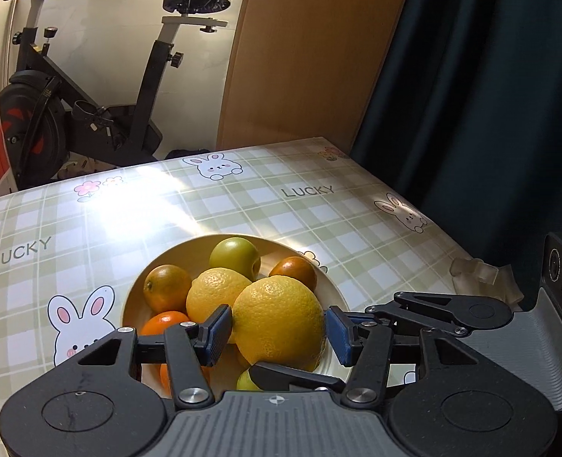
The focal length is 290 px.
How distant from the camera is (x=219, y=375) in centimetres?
19.1

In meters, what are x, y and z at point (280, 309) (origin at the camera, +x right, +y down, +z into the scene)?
(0.000, 0.041, 0.141)

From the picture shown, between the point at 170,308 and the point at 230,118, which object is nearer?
the point at 170,308

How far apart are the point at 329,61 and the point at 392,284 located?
1.467ft

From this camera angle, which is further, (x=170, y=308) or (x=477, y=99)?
(x=477, y=99)

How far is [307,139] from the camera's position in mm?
595

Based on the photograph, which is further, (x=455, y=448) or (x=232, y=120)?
(x=232, y=120)

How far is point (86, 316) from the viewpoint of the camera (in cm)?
20.1

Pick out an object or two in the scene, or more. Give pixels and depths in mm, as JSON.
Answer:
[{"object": "large yellow lemon", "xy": [280, 324], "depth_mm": 137}, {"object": "green fruit", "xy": [234, 253], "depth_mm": 240}, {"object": "exercise bike", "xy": [93, 112], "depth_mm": 642}, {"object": "green checked bunny cloth", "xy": [321, 211], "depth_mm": 390}, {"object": "dark curtain", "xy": [493, 101], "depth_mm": 343}, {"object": "cream bowl", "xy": [135, 303], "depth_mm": 204}]

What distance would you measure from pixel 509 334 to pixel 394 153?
52.4 centimetres

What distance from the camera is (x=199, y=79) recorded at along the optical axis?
1.129 meters

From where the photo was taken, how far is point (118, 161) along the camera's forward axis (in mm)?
904

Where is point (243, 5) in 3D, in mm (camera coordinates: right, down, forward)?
(-69, -424, 414)

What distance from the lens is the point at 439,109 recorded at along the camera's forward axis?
451 mm

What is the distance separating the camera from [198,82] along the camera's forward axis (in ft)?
3.729

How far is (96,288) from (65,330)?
0.052 metres

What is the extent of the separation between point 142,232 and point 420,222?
0.414m

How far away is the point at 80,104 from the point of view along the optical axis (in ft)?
2.000
